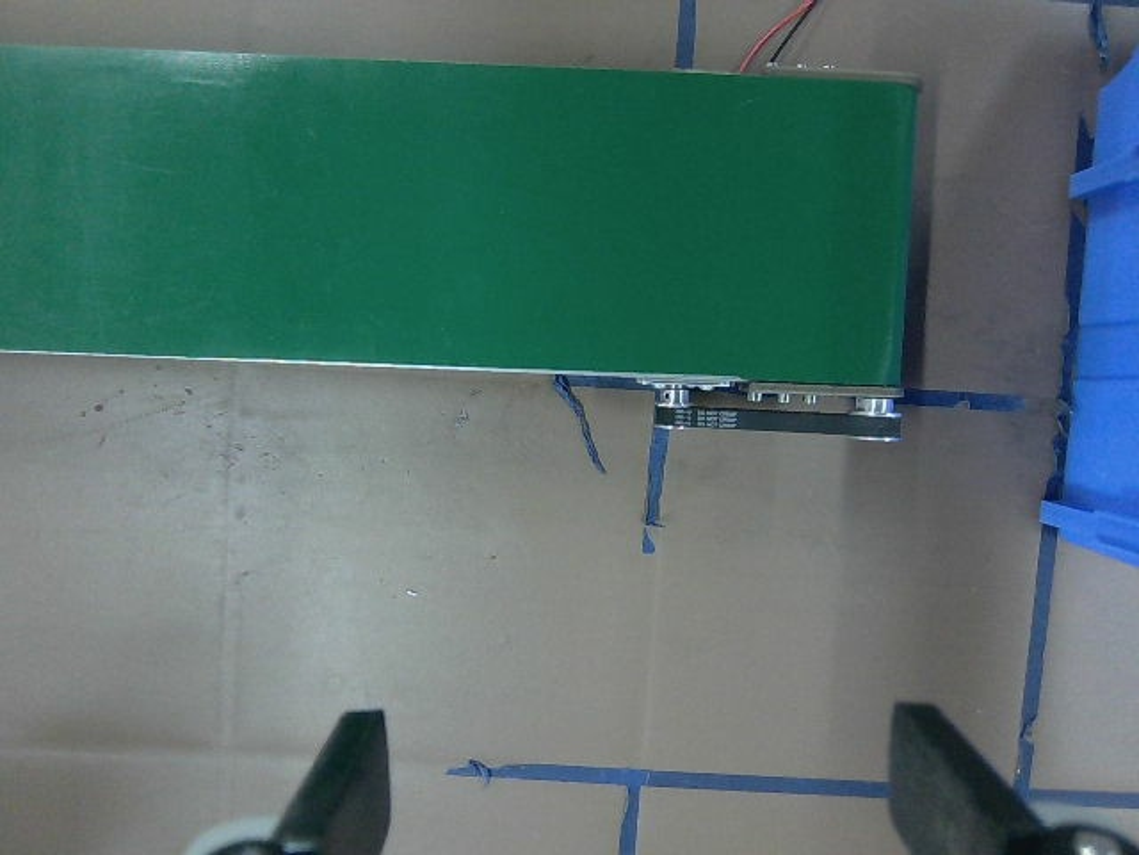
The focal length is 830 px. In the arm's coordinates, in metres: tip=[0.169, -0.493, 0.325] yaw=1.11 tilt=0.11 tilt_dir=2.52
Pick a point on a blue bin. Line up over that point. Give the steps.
Blue bin: at (1093, 512)
Where the gripper would land: (586, 525)
Offset right in the image ≈ 0.271 m
Offset up in the image ≈ 0.006 m
Image right, in the arm's axes = (cos(yaw), sin(yaw)) = (cos(1.11), sin(1.11)) = (0.445, 0.896)
Image up, in the arm's axes = (-sin(yaw), cos(yaw)) = (-0.896, 0.445)
Move = offset right × image right + offset up × image up = 0.271 × (0.445, 0.896) + 0.006 × (-0.896, 0.445) = (0.115, 0.245) m
Goal = tip + move = (0.169, -0.493) + (0.115, 0.245) = (0.284, -0.248) m
Length of the move = √(0.115² + 0.245²) = 0.271 m
Lined up already (within 0.02 m)? 0.271 ≥ 0.02, so no
